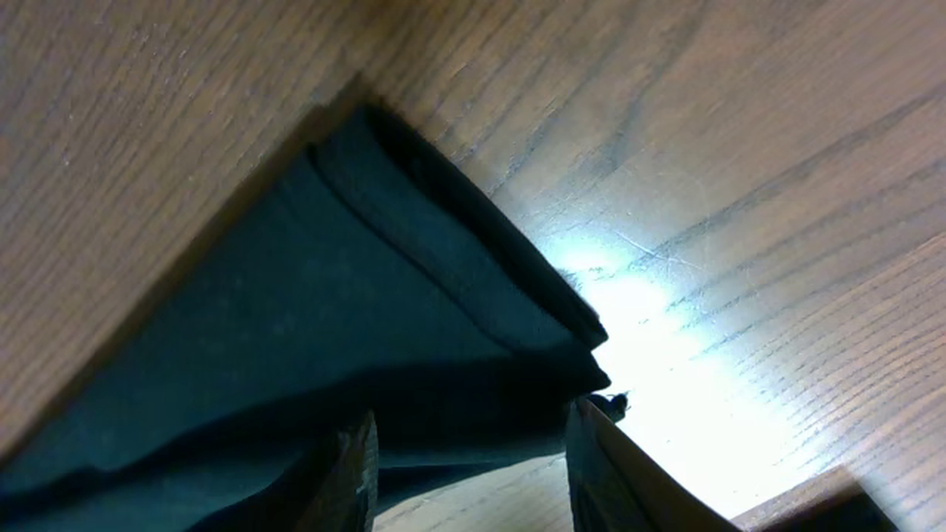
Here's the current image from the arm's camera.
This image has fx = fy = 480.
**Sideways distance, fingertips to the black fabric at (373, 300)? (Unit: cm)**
Close to 3.5 centimetres to the left.

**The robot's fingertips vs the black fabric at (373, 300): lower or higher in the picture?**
In the picture, the robot's fingertips appear lower than the black fabric at (373, 300).

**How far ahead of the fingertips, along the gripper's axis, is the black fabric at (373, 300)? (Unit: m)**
Roughly 0.082 metres ahead of the tips.

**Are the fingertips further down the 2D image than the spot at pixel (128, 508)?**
No.

